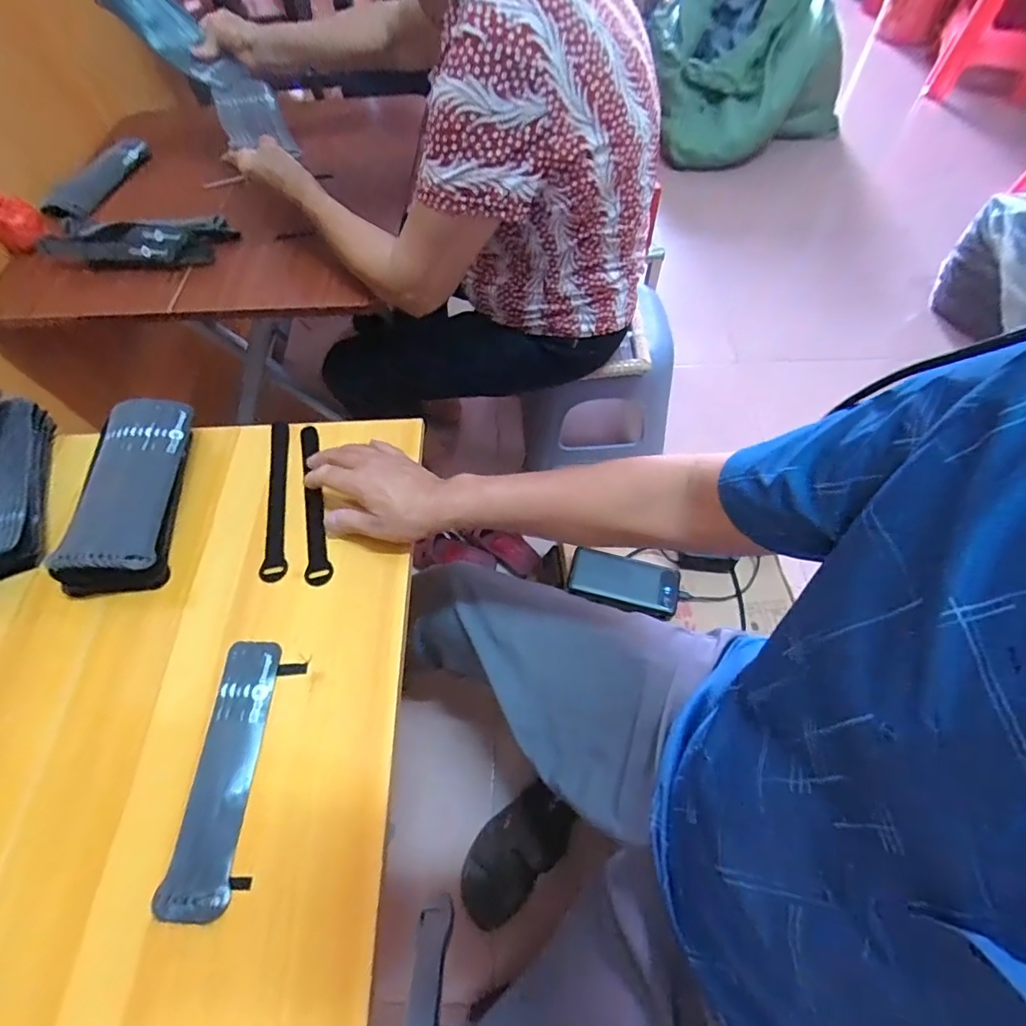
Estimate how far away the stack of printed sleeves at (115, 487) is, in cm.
54.1
